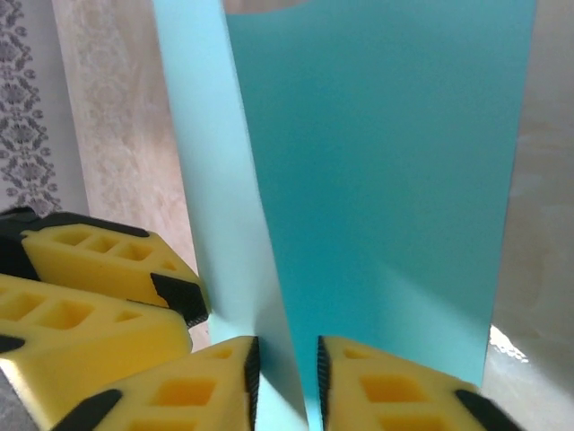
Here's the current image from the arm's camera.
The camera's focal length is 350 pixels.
Query: What vertical correction in the tool frame aligns the tool tip with the turquoise paper at (381, 105)? Answer in cm. A rough figure will do.
Result: 6 centimeters up in the wrist view.
Query: Relative to my gripper, is the turquoise paper at (381, 105) on the left or the right?
Result: Confirmed: right.
Query: How far ahead of the fingertips, along the approach axis, is the turquoise paper at (381, 105)? Answer in cm. A rough figure will do.
Result: Looks like 4 centimeters.
